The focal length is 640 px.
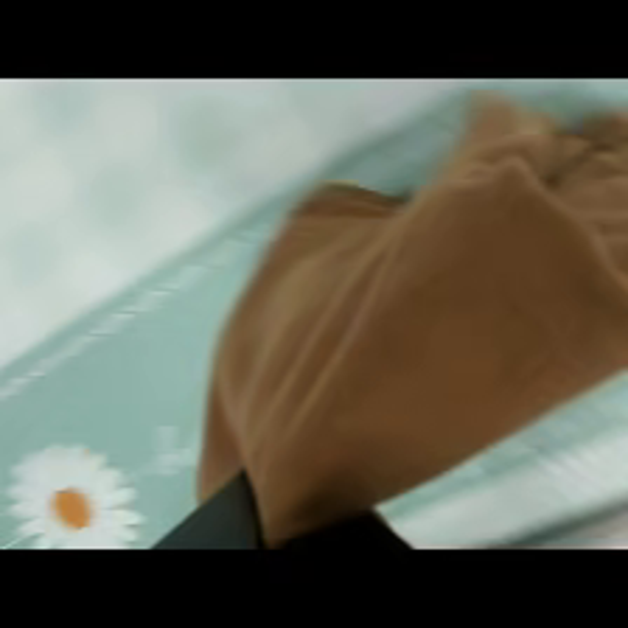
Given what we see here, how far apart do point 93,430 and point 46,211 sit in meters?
0.174

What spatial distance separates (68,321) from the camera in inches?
20.03

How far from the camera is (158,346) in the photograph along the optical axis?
1.597 feet

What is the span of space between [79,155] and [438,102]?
10.11 inches

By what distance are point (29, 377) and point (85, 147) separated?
18.9 cm

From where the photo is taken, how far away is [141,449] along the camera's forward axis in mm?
506

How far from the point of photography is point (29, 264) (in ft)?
1.656

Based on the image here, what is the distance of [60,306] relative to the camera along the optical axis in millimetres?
508

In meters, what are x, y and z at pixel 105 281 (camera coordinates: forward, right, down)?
(0.495, -0.129, -0.052)

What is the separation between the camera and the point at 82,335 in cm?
50.6

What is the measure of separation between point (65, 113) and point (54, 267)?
4.51 inches

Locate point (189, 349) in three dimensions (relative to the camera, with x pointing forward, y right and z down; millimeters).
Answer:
(481, -62, 0)

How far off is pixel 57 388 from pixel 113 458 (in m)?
0.072

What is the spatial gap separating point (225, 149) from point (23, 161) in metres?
0.159

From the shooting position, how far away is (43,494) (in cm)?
53.7

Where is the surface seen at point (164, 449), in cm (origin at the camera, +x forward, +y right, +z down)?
(50.1, -8.5, 7.9)

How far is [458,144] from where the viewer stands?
402 mm

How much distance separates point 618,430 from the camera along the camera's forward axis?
42.7 centimetres

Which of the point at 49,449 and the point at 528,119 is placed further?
the point at 49,449
